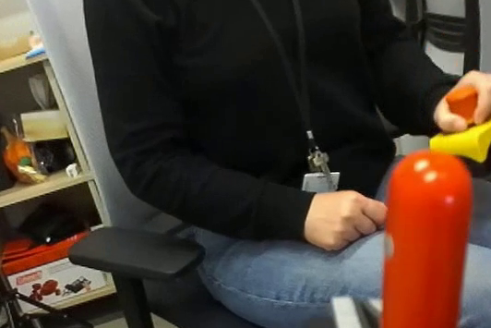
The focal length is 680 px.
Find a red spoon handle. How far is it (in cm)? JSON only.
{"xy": [425, 284], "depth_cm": 10.9}
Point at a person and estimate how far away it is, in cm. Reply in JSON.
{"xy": [237, 73], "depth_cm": 90.0}
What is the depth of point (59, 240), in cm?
222.2
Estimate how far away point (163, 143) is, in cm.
94.0
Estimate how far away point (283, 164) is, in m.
0.977
